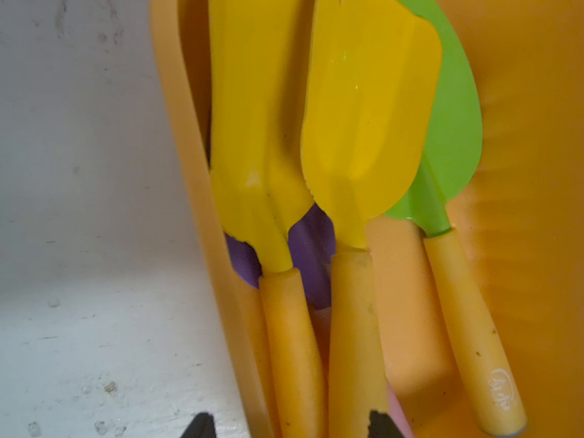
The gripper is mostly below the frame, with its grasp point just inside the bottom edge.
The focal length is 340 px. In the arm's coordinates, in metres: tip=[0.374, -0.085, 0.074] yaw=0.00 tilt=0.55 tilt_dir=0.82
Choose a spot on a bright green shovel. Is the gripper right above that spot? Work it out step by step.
Bright green shovel: pixel (452, 119)
Where the gripper would land: (242, 344)
Gap right in the image ≈ 0.102 m
Gap up in the image ≈ 0.099 m
Image right, in the arm's axes = (cos(yaw), sin(yaw)) = (cos(0.00), sin(0.00)) = (1.000, 0.000)
Image up, in the arm's axes = (-sin(yaw), cos(yaw)) = (0.000, 1.000)
Move = gap right × image right + gap up × image up = 0.102 × (1.000, 0.000) + 0.099 × (0.000, 1.000) = (0.102, 0.099) m
New position = tip + move = (0.374, -0.085) + (0.102, 0.099) = (0.476, 0.014) m
Length of the move = √(0.102² + 0.099²) = 0.142 m
Lined up (within 0.02 m)? 0.142 ≥ 0.02, so no
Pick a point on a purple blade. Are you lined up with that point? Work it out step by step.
Purple blade: pixel (309, 252)
Where the gripper would land: (242, 344)
Gap right in the image ≈ 0.025 m
Gap up in the image ≈ 0.041 m
Image right, in the arm's axes = (cos(yaw), sin(yaw)) = (cos(0.00), sin(0.00)) = (1.000, 0.000)
Image up, in the arm's axes = (-sin(yaw), cos(yaw)) = (0.000, 1.000)
Move = gap right × image right + gap up × image up = 0.025 × (1.000, 0.000) + 0.041 × (0.000, 1.000) = (0.025, 0.041) m
New position = tip + move = (0.374, -0.085) + (0.025, 0.041) = (0.399, -0.044) m
Length of the move = √(0.025² + 0.041²) = 0.048 m
Lined up (within 0.02 m)? 0.048 ≥ 0.02, so no
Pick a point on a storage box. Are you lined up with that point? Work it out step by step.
Storage box: pixel (559, 93)
Where the gripper would land: (242, 344)
Gap right in the image ≈ 0.124 m
Gap up in the image ≈ 0.104 m
Image right, in the arm's axes = (cos(yaw), sin(yaw)) = (cos(0.00), sin(0.00)) = (1.000, 0.000)
Image up, in the arm's axes = (-sin(yaw), cos(yaw)) = (0.000, 1.000)
Move = gap right × image right + gap up × image up = 0.124 × (1.000, 0.000) + 0.104 × (0.000, 1.000) = (0.124, 0.104) m
New position = tip + move = (0.374, -0.085) + (0.124, 0.104) = (0.498, 0.019) m
Length of the move = √(0.124² + 0.104²) = 0.162 m
Lined up (within 0.02 m)? 0.162 ≥ 0.02, so no
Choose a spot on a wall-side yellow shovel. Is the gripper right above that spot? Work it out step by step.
Wall-side yellow shovel: pixel (256, 93)
Where the gripper would land: (242, 344)
Gap right in the image ≈ -0.001 m
Gap up in the image ≈ 0.096 m
Image right, in the arm's axes = (cos(yaw), sin(yaw)) = (cos(0.00), sin(0.00)) = (1.000, 0.000)
Image up, in the arm's axes = (-sin(yaw), cos(yaw)) = (0.000, 1.000)
Move = gap right × image right + gap up × image up = -0.001 × (1.000, 0.000) + 0.096 × (0.000, 1.000) = (-0.001, 0.096) m
New position = tip + move = (0.374, -0.085) + (-0.001, 0.096) = (0.373, 0.011) m
Length of the move = √((-0.001)² + 0.096²) = 0.096 m
Lined up (within 0.02 m)? 0.096 ≥ 0.02, so no
